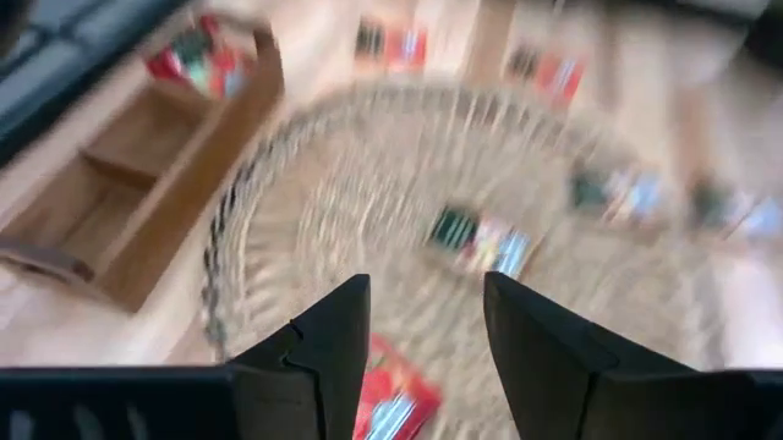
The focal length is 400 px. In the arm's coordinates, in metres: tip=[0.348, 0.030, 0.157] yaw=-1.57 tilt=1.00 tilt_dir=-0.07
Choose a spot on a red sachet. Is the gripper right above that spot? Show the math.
Red sachet: pixel (390, 405)
Spot straight below the gripper: (387, 415)
Gap right in the picture ≈ 0.001 m
Gap up in the picture ≈ 0.005 m
Picture right, in the arm's axes = (cos(yaw), sin(yaw)) = (cos(-1.57), sin(-1.57)) = (0.001, -1.000)
Picture up, in the arm's axes = (-sin(yaw), cos(yaw)) = (1.000, 0.001)
Move = gap right · picture right + gap up · picture up = 0.001 · (0.001, -1.000) + 0.005 · (1.000, 0.001) = (0.005, -0.001) m
Target = tip + move = (0.348, 0.030) + (0.005, -0.001) = (0.353, 0.029) m
Length of the move = √(0.005² + (-0.001)²) = 0.005 m
Lined up (within 0.02 m)? 0.005 < 0.02, so yes
